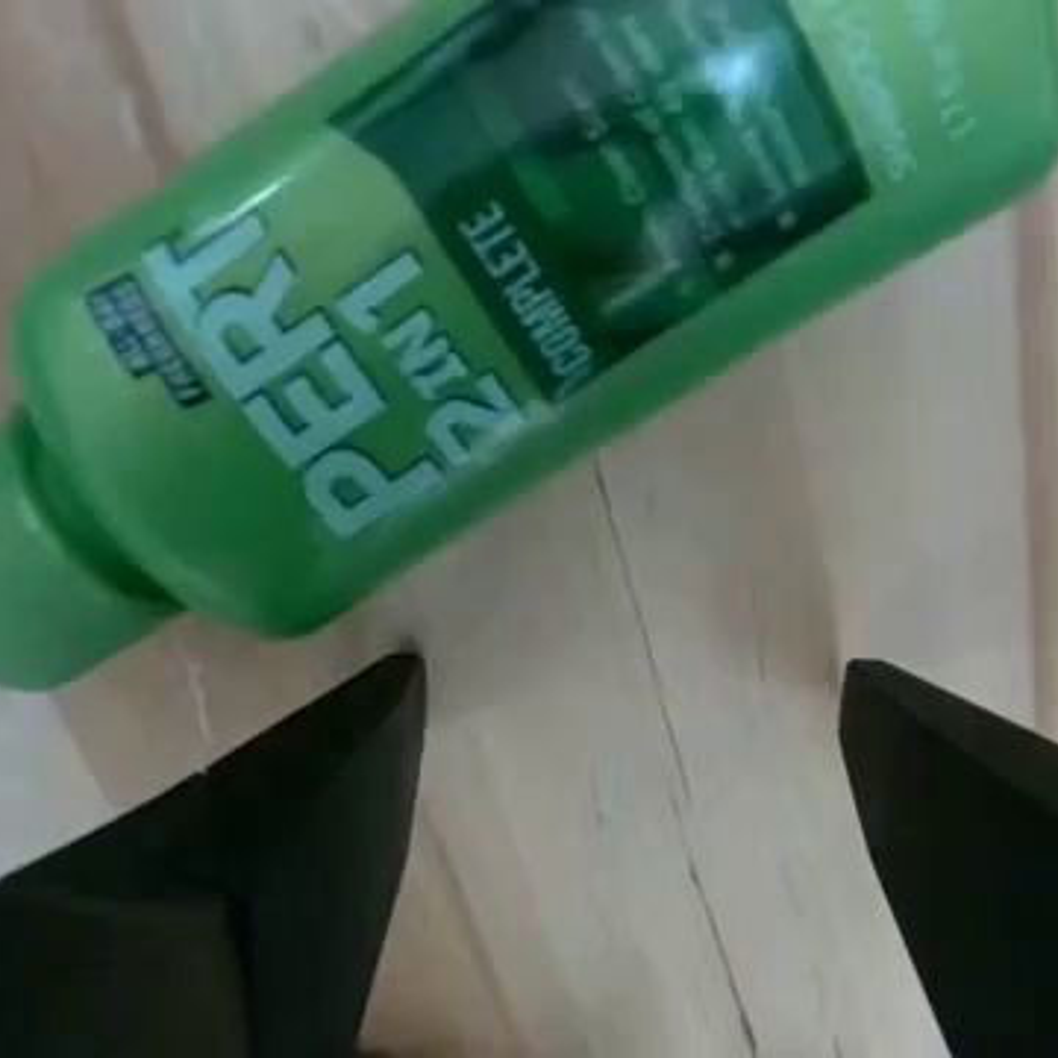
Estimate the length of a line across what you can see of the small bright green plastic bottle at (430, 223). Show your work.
Physical size ≈ 3.5 cm
Edges: (332, 63), (575, 458)
Apparent size = √((575 - 332)² + (458 - 63)²) = 464 px
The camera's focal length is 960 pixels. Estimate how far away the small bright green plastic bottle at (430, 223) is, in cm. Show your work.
Depth = focal length · physical size / apparent size = 960 · 3.5 / 464 = 7.2 cm
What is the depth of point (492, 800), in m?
0.117
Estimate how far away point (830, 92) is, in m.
0.067
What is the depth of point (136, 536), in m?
0.074
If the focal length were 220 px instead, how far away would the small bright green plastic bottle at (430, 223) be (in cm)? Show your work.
Depth = focal length · physical size / apparent size = 220 · 3.5 / 464 = 1.7 cm
